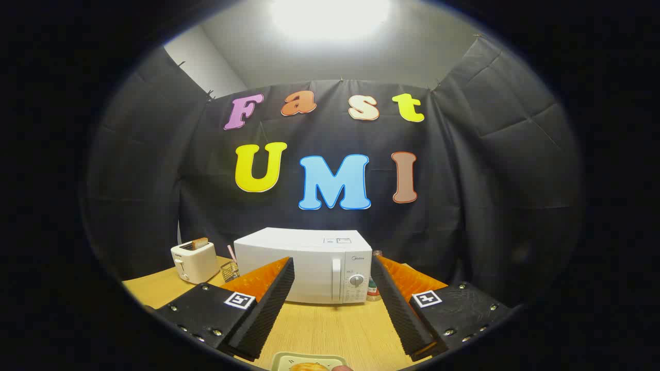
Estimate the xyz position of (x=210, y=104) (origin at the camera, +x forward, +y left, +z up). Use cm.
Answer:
(89.9, 101.5, 82.3)

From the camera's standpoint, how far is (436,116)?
80.0 centimetres

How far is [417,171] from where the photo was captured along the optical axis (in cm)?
79.3

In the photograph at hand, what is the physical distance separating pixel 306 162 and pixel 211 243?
2.124ft

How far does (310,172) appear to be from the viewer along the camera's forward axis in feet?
2.713

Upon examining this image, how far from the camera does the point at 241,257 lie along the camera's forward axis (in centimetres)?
40.2

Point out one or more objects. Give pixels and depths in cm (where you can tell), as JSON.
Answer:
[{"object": "cream toaster", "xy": [193, 262]}, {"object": "white microwave", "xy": [304, 265], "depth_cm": 39.9}, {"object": "small wire basket", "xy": [230, 270]}, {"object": "bottle", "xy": [373, 290]}, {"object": "vertical handle", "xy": [336, 278], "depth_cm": 38.9}, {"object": "pale plate", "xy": [289, 358]}]

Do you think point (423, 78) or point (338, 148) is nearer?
point (338, 148)

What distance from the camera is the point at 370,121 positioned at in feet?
2.789

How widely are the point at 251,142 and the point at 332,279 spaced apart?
91.1cm

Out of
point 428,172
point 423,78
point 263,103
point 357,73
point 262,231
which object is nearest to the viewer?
point 262,231

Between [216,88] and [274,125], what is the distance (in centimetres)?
129.9

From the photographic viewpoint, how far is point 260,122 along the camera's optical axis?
0.894 m

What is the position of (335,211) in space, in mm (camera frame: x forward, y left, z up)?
(801, -6, -102)

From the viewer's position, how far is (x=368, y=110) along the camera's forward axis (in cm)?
86.3

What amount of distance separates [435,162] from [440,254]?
0.552 meters

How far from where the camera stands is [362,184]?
2.628ft

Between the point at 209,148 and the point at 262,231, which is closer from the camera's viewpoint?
the point at 262,231
